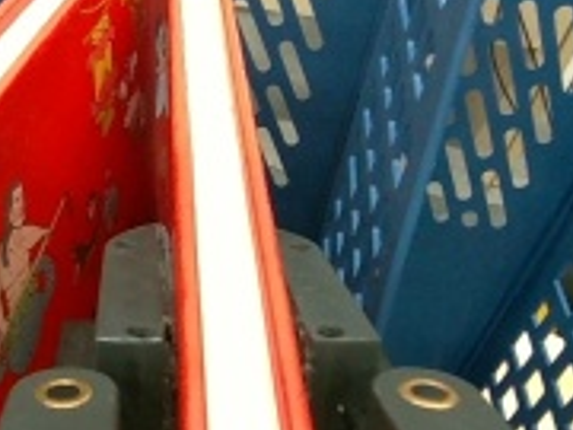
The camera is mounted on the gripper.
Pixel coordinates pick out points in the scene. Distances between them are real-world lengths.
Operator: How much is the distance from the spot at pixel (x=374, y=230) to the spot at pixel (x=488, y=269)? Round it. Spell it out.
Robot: twelve centimetres
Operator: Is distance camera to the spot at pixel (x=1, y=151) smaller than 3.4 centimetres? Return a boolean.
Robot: false
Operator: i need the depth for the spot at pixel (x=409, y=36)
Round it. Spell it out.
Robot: nineteen centimetres
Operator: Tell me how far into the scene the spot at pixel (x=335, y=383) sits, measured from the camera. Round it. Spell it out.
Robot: eight centimetres
